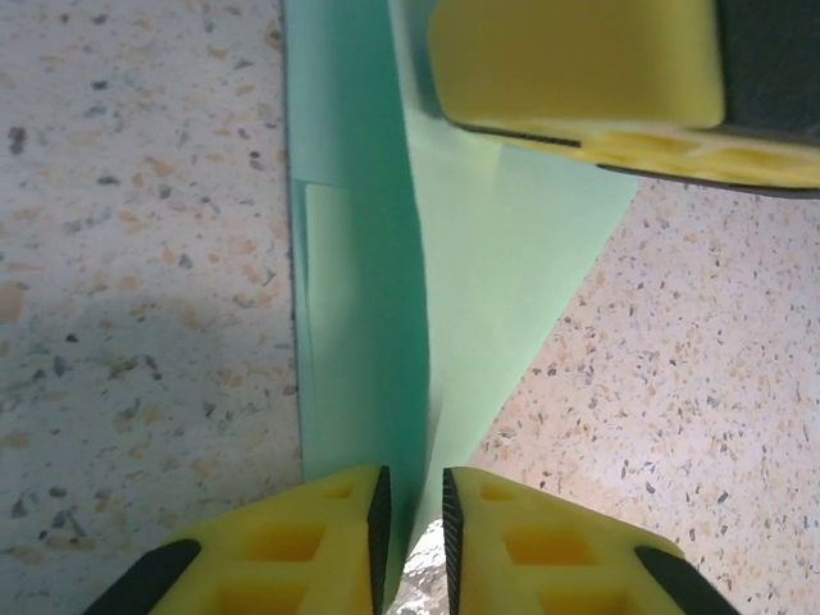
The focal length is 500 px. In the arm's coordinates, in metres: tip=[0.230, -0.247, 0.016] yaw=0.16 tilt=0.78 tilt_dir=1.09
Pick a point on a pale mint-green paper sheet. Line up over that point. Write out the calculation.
Pale mint-green paper sheet: pixel (417, 345)
Where the gripper would land: (399, 483)
Gap right in the picture ~ 0.003 m
Gap up in the picture ~ 0.028 m
Picture right, in the arm's axes = (cos(yaw), sin(yaw)) = (cos(0.16), sin(0.16)) = (0.987, 0.159)
Picture up, in the arm's axes = (-sin(yaw), cos(yaw)) = (-0.159, 0.987)
Move = gap right * picture right + gap up * picture up = 0.003 * (0.987, 0.159) + 0.028 * (-0.159, 0.987) = (-0.001, 0.028) m
New position = tip + move = (0.230, -0.247) + (-0.001, 0.028) = (0.229, -0.219) m
Distance to move = sqrt((-0.001)**2 + 0.028**2) = 0.028 m
Lined up before moving (within 0.02 m)? 0.028 >= 0.02, so no
